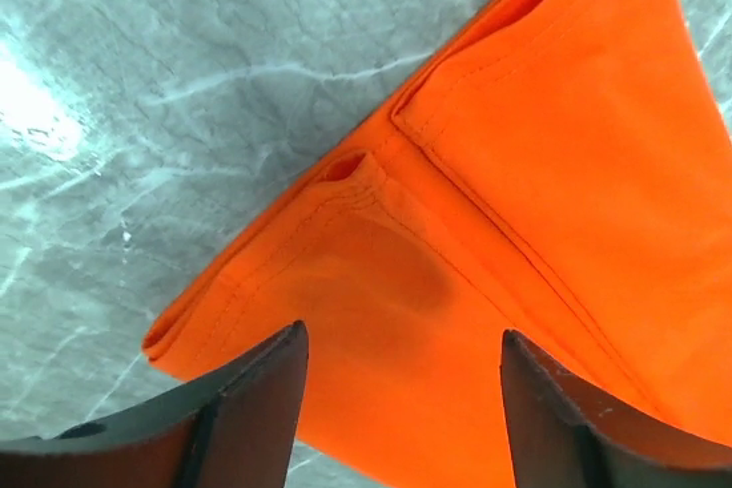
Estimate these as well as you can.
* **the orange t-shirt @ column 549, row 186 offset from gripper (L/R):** 5.6 centimetres to the right
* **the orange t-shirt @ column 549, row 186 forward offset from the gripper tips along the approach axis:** 8.3 centimetres
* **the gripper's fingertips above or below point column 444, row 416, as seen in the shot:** above
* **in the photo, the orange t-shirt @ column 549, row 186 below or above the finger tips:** above
